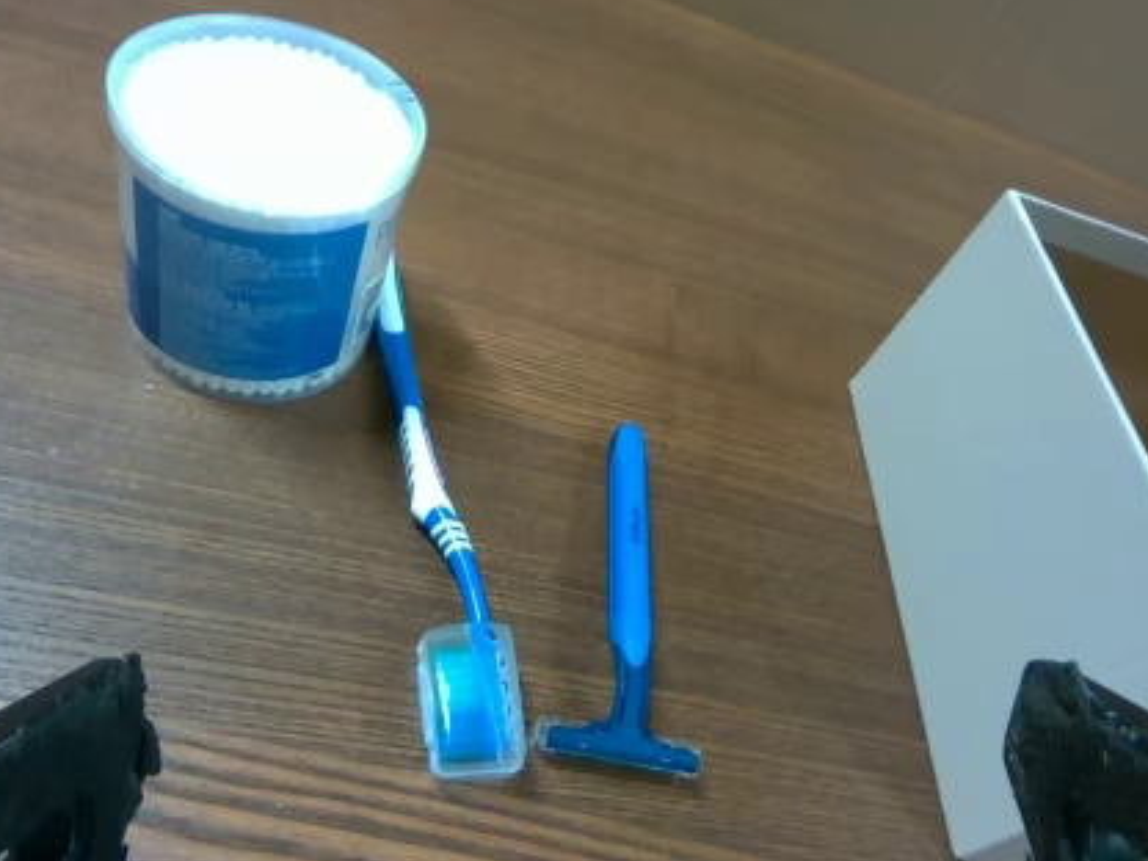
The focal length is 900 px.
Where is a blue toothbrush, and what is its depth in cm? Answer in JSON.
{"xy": [467, 677], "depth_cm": 22.6}
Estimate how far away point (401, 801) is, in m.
0.210
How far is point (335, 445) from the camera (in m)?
0.269
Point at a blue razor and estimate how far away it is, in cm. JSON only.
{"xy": [616, 740], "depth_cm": 23.0}
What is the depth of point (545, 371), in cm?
31.8
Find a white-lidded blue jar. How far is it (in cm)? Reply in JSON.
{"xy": [266, 155], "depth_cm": 22.4}
